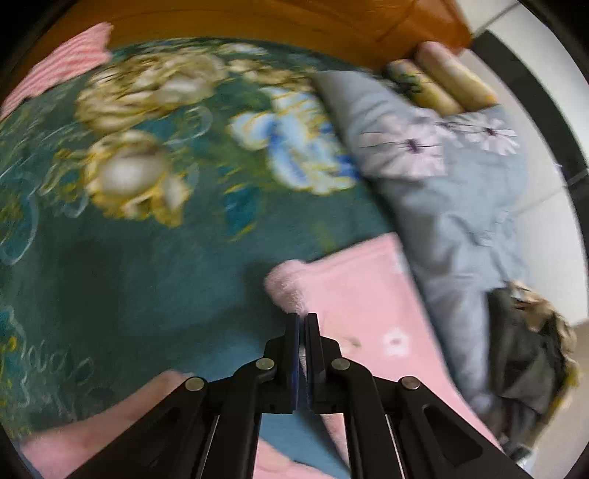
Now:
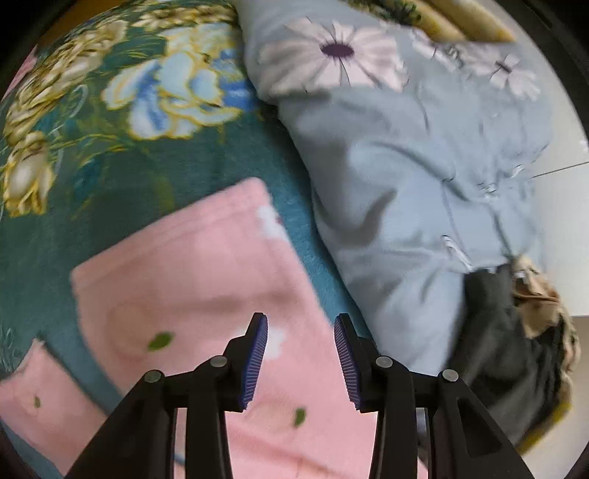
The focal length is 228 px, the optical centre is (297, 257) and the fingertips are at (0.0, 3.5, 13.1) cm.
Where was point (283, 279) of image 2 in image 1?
[407, 299]
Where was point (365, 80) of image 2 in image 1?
[433, 169]
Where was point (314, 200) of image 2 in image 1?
[408, 249]
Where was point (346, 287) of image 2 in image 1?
[431, 304]
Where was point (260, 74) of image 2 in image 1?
[366, 157]
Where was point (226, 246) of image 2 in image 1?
[379, 275]
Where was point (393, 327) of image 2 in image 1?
[460, 324]
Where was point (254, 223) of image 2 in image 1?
[389, 262]
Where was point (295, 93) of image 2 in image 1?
[399, 178]
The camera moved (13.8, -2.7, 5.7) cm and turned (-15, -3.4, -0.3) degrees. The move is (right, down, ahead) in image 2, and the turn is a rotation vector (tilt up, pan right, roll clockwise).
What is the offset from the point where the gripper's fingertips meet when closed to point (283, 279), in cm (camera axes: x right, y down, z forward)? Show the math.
In image 1: (407, 299)
Lens distortion: too large to triangulate
Estimated depth: about 15.5 cm
Right of the camera = (x - centre x) * depth / focal length = (283 - 297) * 15.5 / 228 = -1.0 cm
Down from the camera = (y - centre y) * depth / focal length = (279 - 257) * 15.5 / 228 = 1.5 cm
Offset = (right, down, depth) - fingertips = (-1.0, 1.5, 15.5) - (0.0, 3.5, 13.1) = (-1.0, -2.0, 2.4) cm
Between the fingers? no
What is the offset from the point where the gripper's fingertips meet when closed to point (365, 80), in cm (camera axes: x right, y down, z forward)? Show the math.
In image 1: (433, 169)
Lens distortion: too large to triangulate
Estimated depth: about 14.4 cm
Right of the camera: about 5.8 cm
Down from the camera: about -15.2 cm
Offset = (right, down, depth) - fingertips = (5.8, -15.2, 14.4) - (0.0, 3.5, 13.1) = (5.8, -18.7, 1.3) cm
Between the fingers? no
